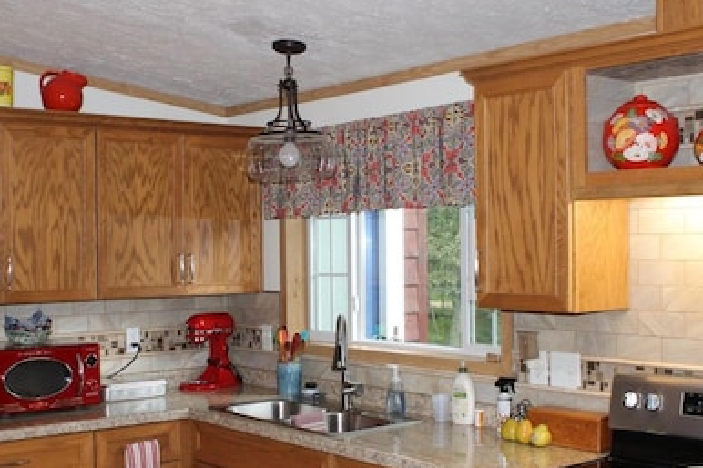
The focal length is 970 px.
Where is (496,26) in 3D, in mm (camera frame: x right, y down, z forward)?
(478, -689, 3279)

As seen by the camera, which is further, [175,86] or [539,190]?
[175,86]

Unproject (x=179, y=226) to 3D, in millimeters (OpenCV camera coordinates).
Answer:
(-784, -33, 4362)

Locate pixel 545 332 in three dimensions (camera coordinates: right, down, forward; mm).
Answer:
(686, 350, 3468)

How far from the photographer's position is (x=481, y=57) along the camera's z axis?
359 centimetres

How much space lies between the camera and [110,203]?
13.6 feet

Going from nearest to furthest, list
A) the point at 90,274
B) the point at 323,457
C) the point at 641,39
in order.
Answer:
the point at 641,39, the point at 323,457, the point at 90,274

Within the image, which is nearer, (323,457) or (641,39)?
(641,39)

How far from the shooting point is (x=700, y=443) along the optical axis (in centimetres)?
291

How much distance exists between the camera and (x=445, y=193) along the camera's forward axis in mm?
3678

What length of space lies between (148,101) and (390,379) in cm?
179

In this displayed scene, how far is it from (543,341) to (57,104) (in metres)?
2.22

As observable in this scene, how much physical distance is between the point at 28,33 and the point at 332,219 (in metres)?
1.58

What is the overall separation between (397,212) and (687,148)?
4.72 feet

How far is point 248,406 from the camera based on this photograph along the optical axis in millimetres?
4125

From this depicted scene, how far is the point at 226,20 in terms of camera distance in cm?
342

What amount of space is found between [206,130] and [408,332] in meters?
1.31

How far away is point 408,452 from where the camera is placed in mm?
3125

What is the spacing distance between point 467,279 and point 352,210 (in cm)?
58

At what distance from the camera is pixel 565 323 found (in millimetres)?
3410

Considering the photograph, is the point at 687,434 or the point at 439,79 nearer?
the point at 687,434

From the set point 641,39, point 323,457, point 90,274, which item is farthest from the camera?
point 90,274

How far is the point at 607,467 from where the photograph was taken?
297cm
